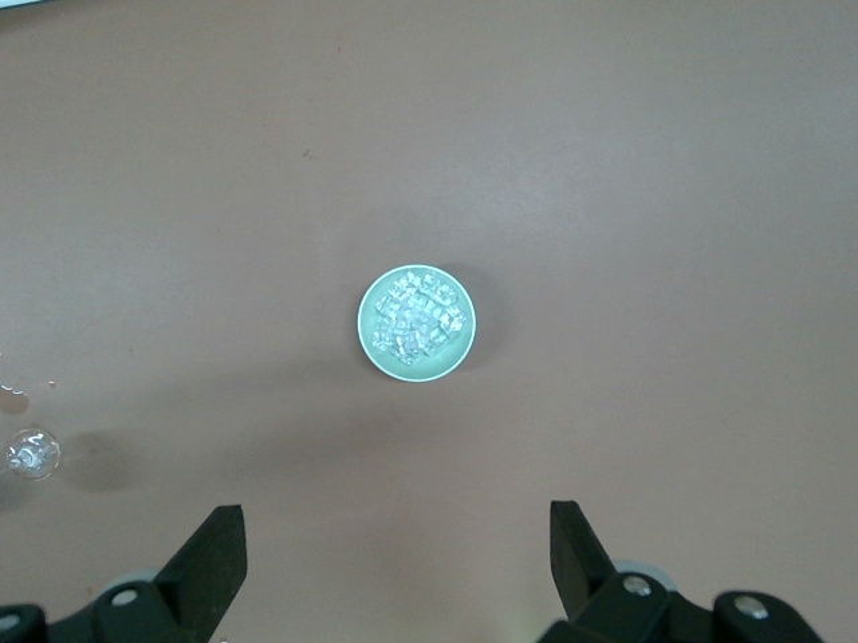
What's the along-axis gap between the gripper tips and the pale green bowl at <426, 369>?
44.4 centimetres.
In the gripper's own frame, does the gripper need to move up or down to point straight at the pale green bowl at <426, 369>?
Down.
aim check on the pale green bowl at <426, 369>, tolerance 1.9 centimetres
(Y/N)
N.
